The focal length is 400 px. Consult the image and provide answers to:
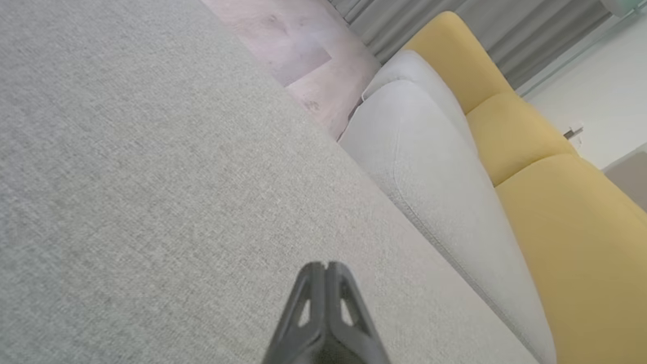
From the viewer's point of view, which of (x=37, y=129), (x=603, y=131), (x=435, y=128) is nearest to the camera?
(x=37, y=129)

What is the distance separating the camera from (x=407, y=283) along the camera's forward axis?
319mm

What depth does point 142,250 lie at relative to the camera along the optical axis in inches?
6.44

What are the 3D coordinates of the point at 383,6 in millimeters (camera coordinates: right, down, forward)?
(494, -1423, 3479)

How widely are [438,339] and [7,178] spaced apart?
284 mm

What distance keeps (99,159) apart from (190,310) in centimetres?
7.9

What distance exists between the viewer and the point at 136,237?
166mm

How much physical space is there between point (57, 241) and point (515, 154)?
1862mm

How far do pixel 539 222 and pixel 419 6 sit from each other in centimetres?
266.2

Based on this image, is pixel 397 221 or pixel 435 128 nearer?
pixel 397 221

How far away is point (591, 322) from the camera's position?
32.47 inches

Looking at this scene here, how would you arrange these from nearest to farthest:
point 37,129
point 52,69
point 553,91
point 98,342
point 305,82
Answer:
point 98,342 → point 37,129 → point 52,69 → point 305,82 → point 553,91

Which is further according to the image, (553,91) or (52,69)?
(553,91)

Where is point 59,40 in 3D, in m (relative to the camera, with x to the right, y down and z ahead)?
(-0.135, -0.072, 0.212)

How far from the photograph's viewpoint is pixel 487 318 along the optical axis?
426 millimetres

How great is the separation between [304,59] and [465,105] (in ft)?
4.228

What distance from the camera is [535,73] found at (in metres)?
3.425

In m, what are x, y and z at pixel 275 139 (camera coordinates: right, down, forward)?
(-0.037, -0.031, 0.311)

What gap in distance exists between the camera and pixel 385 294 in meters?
0.281

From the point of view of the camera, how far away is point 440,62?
271.0cm

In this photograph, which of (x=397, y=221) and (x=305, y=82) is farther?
(x=305, y=82)

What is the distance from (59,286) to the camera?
133 mm

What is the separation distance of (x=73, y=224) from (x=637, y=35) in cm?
334.8
